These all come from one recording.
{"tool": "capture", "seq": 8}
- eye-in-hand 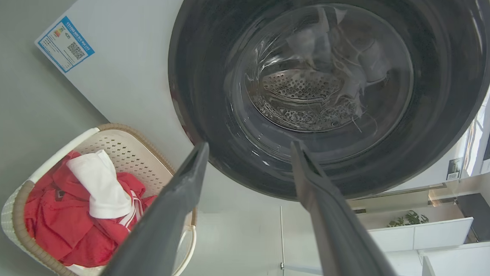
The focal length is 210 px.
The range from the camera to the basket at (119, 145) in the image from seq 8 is forty-two centimetres.
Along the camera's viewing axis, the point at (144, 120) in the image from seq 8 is forty-three centimetres out.
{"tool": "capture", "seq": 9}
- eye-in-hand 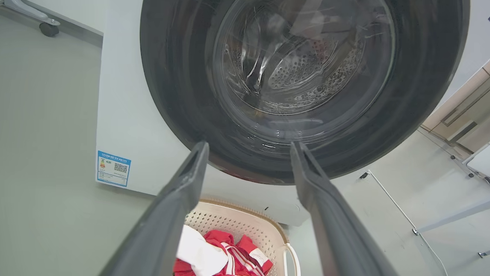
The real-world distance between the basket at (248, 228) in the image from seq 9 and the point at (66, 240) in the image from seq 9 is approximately forty centimetres.
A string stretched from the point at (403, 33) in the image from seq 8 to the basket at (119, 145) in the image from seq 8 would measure fifty-one centimetres.
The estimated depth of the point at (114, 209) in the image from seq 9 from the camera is fifty-two centimetres.
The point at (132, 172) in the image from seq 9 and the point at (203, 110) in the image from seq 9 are twenty-six centimetres apart.
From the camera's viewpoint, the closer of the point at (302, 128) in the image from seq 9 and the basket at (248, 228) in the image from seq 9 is the point at (302, 128) in the image from seq 9.
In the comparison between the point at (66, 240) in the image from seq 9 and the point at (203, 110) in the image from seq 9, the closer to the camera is the point at (203, 110) in the image from seq 9.
